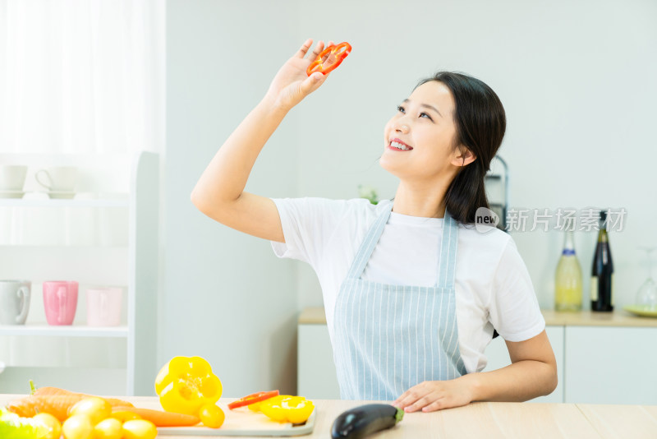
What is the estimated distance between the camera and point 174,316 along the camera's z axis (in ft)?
6.86

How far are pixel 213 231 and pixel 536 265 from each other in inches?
63.2

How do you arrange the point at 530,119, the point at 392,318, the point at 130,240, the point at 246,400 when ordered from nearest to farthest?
the point at 246,400 → the point at 392,318 → the point at 130,240 → the point at 530,119

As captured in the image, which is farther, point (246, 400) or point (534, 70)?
point (534, 70)

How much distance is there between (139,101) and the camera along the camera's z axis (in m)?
2.14

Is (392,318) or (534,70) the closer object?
(392,318)

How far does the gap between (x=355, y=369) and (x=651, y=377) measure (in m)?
1.83

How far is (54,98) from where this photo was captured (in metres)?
2.15

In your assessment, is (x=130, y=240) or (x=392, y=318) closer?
(x=392, y=318)

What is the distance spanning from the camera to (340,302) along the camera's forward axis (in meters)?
1.39

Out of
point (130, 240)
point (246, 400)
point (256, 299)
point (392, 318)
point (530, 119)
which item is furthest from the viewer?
point (530, 119)

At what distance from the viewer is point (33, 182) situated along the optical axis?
2.10 metres

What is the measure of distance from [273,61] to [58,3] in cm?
88

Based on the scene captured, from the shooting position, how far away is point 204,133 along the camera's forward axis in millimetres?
2215

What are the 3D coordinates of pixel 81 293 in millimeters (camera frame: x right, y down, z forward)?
(-832, 251, 2148)

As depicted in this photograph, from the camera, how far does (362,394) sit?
4.50ft

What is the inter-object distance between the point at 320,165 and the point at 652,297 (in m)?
1.61

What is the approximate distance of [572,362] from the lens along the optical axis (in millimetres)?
2645

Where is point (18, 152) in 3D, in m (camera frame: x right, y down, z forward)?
(-1.04, -0.23, 2.14)

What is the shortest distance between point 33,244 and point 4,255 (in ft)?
0.41

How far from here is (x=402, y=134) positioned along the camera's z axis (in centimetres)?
142

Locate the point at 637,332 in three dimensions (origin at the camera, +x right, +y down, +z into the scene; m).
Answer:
(1.27, 0.46, 2.62)

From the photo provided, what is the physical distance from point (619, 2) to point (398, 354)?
2449mm
